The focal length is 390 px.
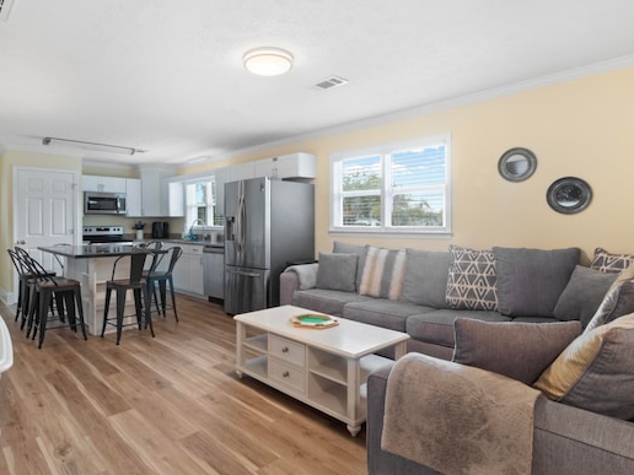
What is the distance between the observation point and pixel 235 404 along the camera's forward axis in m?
2.61

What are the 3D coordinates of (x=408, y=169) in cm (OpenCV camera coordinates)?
(98, -73, 435)

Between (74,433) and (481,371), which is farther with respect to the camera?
(74,433)

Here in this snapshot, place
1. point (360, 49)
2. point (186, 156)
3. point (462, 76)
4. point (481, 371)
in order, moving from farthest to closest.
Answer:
point (186, 156) → point (462, 76) → point (360, 49) → point (481, 371)

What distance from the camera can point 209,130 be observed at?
197 inches

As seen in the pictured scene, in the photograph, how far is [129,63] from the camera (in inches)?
113

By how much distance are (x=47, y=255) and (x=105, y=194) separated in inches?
58.7

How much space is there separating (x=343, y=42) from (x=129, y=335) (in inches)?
139

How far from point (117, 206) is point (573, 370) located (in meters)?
7.31

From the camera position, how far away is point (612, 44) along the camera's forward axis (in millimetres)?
2850

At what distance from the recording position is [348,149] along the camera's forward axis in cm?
483

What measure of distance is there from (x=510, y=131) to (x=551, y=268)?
129 cm

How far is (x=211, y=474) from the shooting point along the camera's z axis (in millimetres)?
1880

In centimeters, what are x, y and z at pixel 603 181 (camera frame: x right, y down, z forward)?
(222, -44, 321)

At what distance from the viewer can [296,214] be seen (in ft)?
16.4

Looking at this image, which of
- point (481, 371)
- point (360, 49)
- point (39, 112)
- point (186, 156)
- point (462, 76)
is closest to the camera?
point (481, 371)

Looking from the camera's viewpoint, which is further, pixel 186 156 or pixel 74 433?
pixel 186 156

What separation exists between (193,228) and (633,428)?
22.2ft

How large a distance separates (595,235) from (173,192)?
6.54 meters

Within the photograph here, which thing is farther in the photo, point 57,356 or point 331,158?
point 331,158

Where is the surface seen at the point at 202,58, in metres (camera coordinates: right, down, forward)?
(-0.85, -1.31, 2.82)

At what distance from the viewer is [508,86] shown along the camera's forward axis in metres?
3.59

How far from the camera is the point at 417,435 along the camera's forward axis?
4.15 feet
